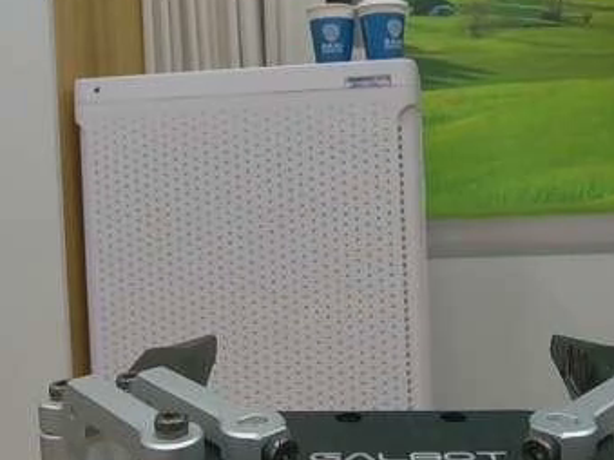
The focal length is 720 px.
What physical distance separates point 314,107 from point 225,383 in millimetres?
460

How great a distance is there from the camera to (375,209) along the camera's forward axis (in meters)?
1.090

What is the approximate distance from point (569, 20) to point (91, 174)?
1.005 metres

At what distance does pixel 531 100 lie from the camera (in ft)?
4.860

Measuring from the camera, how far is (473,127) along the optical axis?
59.52 inches

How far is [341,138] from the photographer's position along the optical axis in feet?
3.572

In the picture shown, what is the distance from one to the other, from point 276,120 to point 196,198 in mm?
179

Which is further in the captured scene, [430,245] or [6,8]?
[430,245]

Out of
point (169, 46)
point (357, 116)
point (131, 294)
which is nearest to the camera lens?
point (357, 116)

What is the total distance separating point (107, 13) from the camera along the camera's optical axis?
1344 mm

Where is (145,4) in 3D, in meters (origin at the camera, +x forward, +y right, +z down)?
(1.480, -0.335, -0.470)

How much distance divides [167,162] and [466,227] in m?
0.694

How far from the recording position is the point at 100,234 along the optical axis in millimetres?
1185

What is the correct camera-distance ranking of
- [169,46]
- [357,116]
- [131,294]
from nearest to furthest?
[357,116] < [131,294] < [169,46]

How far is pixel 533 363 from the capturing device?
1535 millimetres

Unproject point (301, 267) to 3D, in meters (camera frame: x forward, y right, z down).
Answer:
(1.121, -0.008, 0.057)

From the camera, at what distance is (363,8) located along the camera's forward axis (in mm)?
1169

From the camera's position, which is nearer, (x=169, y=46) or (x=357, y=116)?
(x=357, y=116)

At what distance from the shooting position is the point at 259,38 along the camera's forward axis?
146.1 cm

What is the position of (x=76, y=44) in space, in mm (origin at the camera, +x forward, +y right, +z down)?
(1228, -393, -319)

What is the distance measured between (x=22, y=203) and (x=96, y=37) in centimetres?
33.7

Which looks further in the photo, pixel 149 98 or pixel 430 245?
pixel 430 245

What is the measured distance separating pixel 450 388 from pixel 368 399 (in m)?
0.504
